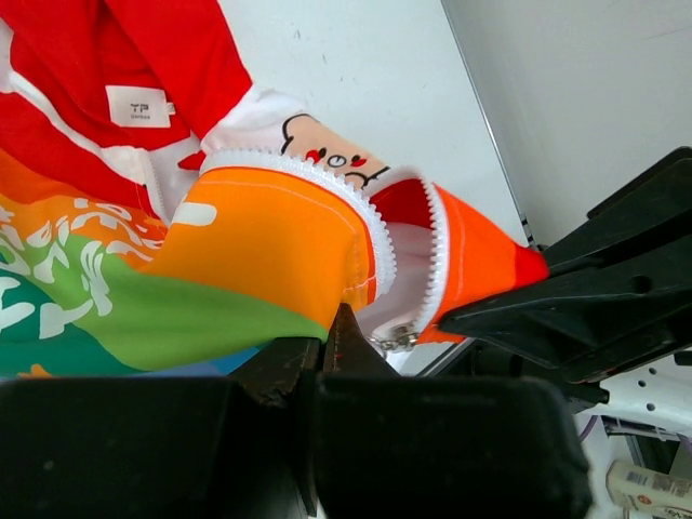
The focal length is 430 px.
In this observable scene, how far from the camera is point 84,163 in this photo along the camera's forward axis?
29.8 cm

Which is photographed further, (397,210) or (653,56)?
(653,56)

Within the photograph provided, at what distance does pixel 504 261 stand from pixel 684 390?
358mm

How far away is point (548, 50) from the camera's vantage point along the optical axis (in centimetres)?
61.8

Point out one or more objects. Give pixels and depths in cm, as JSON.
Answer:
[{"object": "white zipper teeth", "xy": [385, 240], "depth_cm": 14.8}, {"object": "metal slider", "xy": [398, 342], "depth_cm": 18.6}]

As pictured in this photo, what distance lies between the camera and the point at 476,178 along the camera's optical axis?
0.613 meters

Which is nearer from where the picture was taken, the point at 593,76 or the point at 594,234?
the point at 594,234

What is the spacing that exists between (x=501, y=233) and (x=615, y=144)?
0.541 m

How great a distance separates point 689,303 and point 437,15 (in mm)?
584

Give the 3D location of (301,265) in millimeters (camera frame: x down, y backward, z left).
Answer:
(1, -118, 12)

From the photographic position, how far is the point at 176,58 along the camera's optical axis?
1.130ft

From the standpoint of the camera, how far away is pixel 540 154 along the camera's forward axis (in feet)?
2.242

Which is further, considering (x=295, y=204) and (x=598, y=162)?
(x=598, y=162)

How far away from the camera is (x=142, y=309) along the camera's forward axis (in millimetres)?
118

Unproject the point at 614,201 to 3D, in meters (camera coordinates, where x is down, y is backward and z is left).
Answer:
(-0.028, -0.189, -0.121)

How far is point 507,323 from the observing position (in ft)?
0.645

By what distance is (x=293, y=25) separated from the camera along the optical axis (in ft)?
1.493

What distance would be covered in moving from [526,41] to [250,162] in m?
0.666
